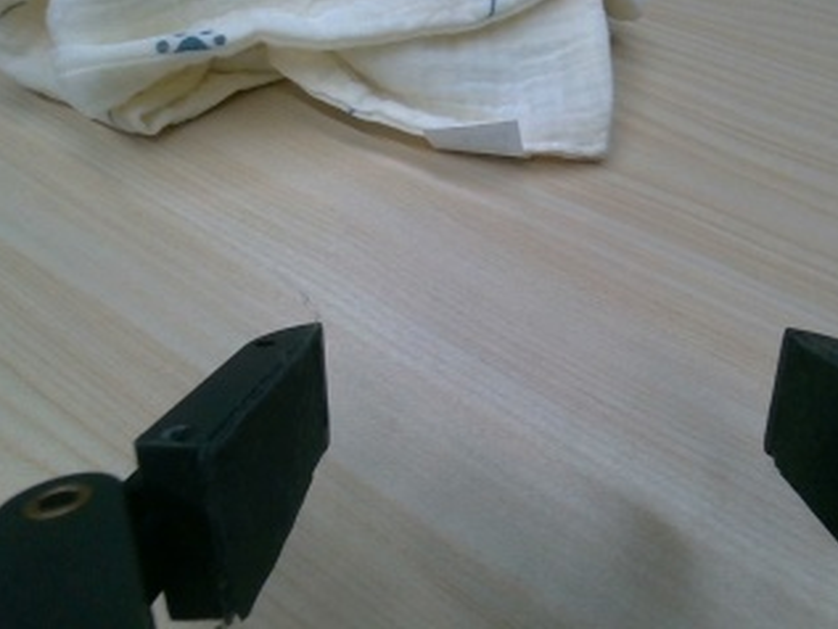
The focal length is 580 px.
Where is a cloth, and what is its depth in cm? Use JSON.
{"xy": [448, 67], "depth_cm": 18.2}
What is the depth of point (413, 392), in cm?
13.6
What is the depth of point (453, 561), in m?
0.115
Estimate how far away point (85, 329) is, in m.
0.141
